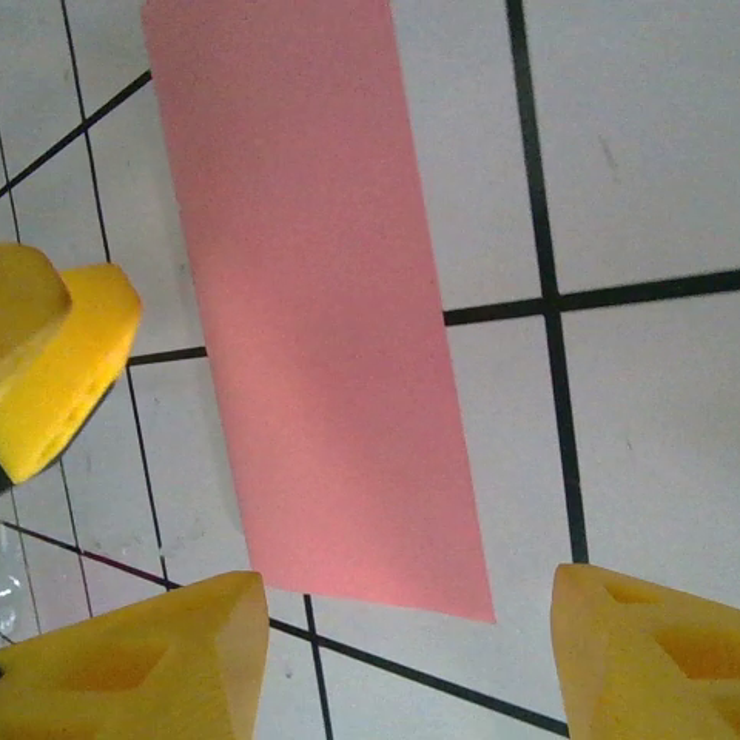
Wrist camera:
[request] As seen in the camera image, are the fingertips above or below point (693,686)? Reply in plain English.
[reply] The fingertips appear above point (693,686) in the camera image.
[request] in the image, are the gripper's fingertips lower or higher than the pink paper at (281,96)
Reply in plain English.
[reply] The gripper's fingertips are lower in the image.
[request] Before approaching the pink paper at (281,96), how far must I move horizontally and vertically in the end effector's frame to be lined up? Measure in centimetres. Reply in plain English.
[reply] The alignment correction needed for the pink paper at (281,96) in the tool frame is 3.4 cm to the left and 6.7 cm up.
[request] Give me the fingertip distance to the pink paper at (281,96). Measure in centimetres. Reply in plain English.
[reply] The straight-line distance between the gripper tips and the pink paper is 14.3 cm.
